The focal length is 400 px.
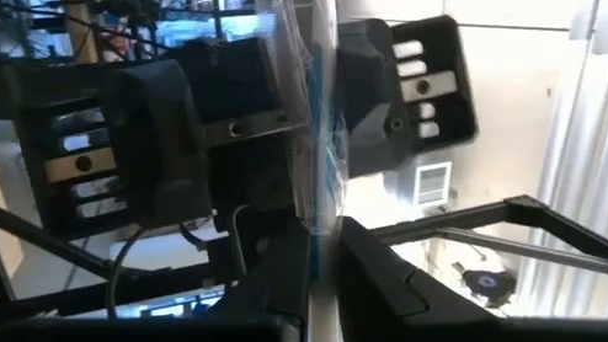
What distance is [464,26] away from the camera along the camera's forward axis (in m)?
2.82

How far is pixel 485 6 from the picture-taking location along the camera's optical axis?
2.62m

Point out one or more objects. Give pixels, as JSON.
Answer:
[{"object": "wrapped toothbrush", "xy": [315, 263]}]

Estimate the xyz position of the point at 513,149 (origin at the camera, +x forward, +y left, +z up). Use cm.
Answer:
(263.4, -136.4, 14.1)

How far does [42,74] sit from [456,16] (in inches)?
115.02

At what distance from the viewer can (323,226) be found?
3.83 inches

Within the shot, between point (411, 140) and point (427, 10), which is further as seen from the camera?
point (427, 10)

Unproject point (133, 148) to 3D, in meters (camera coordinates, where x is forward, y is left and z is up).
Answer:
(0.140, 0.061, 0.008)

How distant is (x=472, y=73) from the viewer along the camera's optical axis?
9.332 ft

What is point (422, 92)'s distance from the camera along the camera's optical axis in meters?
0.18

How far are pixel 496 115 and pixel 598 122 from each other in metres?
1.18

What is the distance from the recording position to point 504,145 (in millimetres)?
2706

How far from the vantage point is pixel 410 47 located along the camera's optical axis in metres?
0.18

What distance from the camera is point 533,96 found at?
2414 mm

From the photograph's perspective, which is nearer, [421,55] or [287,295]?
[287,295]

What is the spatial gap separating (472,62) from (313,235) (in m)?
3.07

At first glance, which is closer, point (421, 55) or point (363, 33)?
point (363, 33)

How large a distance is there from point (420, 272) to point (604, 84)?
71.79 inches
